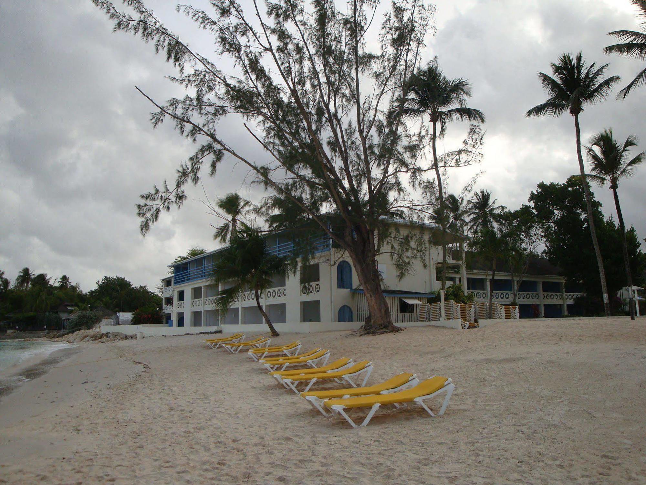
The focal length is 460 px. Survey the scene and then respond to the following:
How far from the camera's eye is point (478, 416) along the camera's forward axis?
5582mm

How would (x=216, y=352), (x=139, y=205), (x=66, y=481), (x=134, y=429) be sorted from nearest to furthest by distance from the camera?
(x=66, y=481) → (x=134, y=429) → (x=139, y=205) → (x=216, y=352)

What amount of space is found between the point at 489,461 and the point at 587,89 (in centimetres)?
2277

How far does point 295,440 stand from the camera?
5180 mm

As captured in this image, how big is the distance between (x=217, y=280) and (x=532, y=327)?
13390 mm

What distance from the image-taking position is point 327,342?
1592 centimetres

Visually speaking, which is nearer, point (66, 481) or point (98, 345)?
point (66, 481)

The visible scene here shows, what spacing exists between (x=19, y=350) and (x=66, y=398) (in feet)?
97.7

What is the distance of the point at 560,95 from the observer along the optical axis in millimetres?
22391

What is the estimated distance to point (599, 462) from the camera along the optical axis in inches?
151

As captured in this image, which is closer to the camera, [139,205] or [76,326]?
[139,205]

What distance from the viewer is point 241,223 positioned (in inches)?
821

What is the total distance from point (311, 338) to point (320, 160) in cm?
699

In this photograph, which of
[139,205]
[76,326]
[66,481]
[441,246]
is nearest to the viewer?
[66,481]

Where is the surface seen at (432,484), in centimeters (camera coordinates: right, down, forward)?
(89, 197, 372)

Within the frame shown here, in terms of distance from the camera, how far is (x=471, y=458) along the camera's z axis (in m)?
4.19

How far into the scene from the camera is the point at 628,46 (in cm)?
1548

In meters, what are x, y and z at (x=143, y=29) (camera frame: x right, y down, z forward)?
(-5.40, -6.41, 13.75)

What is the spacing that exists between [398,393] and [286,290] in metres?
20.1

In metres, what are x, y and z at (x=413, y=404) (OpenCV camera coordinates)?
(1.32, 2.36, 6.64)

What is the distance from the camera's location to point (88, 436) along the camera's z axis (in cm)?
587

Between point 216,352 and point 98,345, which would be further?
point 98,345

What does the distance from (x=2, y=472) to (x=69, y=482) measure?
0.99 meters
